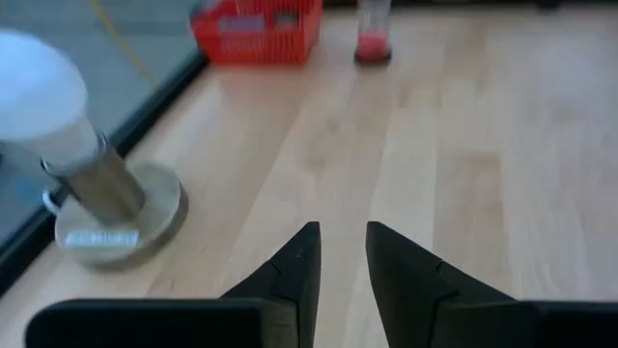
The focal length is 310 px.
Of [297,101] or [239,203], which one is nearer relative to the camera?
[239,203]

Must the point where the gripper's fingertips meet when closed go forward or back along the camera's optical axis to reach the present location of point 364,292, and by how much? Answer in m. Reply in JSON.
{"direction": "forward", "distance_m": 0.091}

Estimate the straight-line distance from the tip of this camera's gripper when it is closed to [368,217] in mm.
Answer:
132

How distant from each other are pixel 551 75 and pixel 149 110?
42.8 cm

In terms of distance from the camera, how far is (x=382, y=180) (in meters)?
0.257

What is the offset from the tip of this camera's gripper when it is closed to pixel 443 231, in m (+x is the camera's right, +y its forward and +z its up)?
(0.083, 0.111, -0.019)

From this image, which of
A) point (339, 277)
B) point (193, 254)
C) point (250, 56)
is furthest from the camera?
point (250, 56)

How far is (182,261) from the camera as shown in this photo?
0.234m

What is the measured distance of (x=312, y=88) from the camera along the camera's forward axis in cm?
35.7

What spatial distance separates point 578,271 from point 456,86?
20.2cm

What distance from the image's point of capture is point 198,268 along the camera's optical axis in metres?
0.229

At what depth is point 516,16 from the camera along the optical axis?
1.300 feet

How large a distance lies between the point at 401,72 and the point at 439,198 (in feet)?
0.584

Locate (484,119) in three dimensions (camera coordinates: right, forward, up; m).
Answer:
(0.159, 0.286, 0.054)

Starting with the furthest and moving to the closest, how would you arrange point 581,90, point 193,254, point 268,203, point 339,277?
point 581,90 > point 268,203 > point 193,254 > point 339,277

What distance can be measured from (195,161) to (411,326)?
0.909 feet

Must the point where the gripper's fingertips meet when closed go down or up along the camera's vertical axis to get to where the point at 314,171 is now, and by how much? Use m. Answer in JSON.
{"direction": "up", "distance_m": 0.025}

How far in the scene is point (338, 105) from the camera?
0.330 meters

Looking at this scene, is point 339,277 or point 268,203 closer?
point 339,277

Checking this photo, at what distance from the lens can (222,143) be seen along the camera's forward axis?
317 mm

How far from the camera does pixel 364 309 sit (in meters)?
0.194

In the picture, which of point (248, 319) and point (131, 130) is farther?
point (131, 130)

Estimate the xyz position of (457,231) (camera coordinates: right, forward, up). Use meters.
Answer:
(0.103, 0.219, -0.038)

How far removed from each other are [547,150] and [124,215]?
339 millimetres

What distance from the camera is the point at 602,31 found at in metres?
0.350

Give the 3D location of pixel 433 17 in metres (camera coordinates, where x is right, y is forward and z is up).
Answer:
(0.167, 0.425, 0.219)

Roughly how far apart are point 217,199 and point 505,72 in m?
0.320
